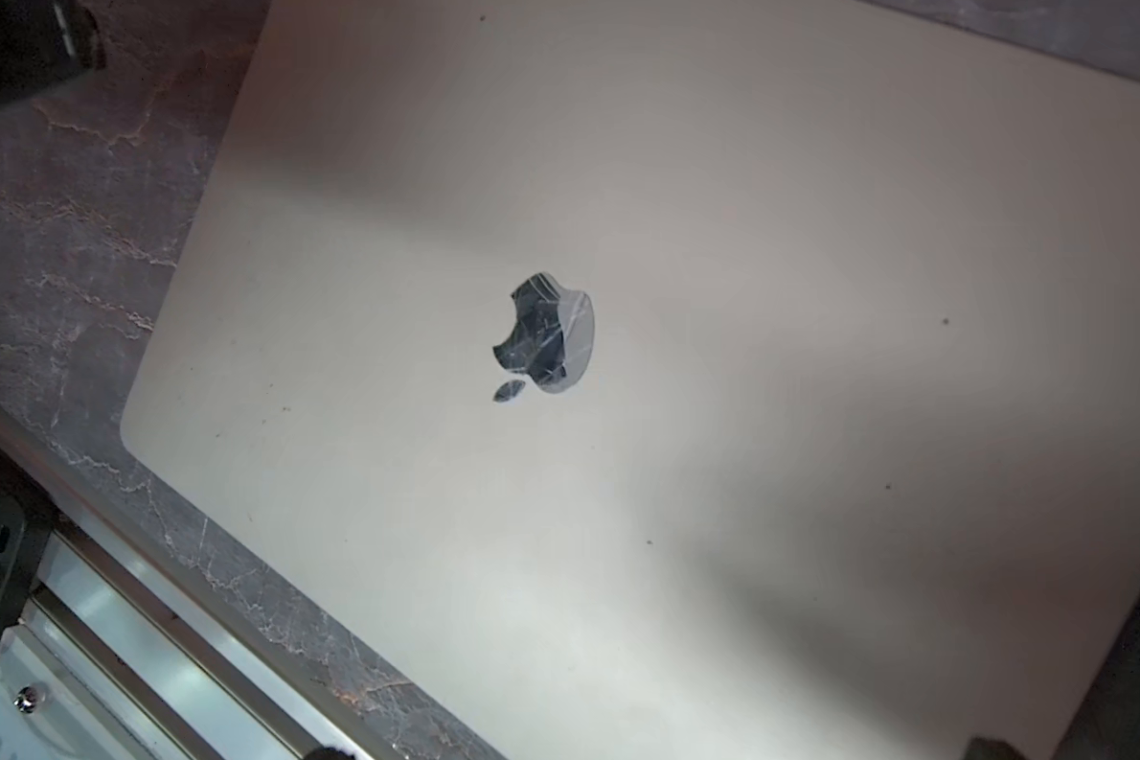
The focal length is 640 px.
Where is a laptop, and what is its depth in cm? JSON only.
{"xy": [720, 322], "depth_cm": 17.6}
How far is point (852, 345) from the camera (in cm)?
16.5
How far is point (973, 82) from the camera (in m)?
0.16
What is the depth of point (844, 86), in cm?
16.7
